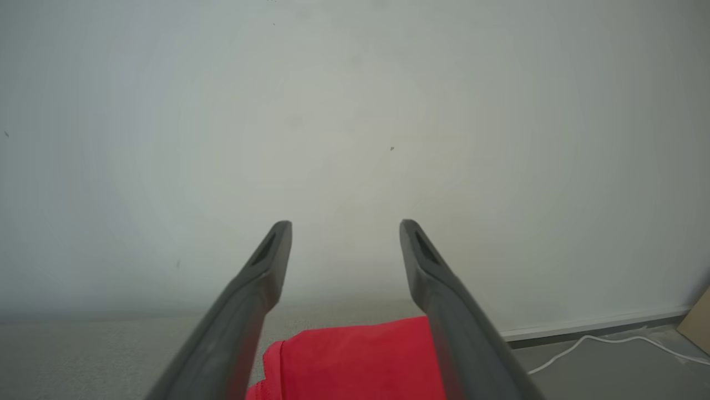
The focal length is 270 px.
Point (371, 254) appears at a camera distance of 489 millimeters.
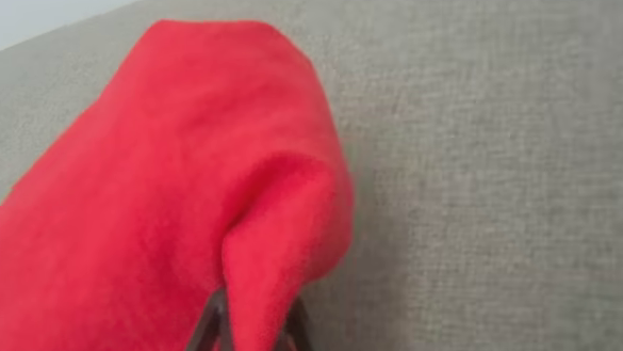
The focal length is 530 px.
Point (501, 248) appears at a camera distance of 136 millimeters.
